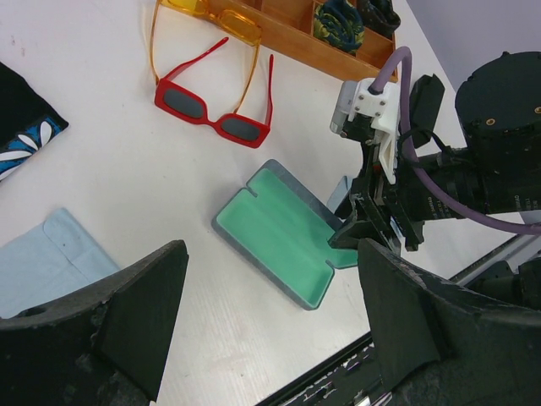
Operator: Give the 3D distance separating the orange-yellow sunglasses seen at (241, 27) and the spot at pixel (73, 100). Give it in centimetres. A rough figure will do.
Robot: 25 centimetres
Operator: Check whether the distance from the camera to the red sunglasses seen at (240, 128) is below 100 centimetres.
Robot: yep
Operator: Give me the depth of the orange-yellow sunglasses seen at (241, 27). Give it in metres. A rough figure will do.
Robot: 0.48 metres
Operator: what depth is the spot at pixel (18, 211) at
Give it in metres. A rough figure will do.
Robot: 0.31 metres
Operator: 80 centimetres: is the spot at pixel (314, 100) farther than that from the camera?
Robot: nope
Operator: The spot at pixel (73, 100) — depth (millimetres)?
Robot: 363 millimetres
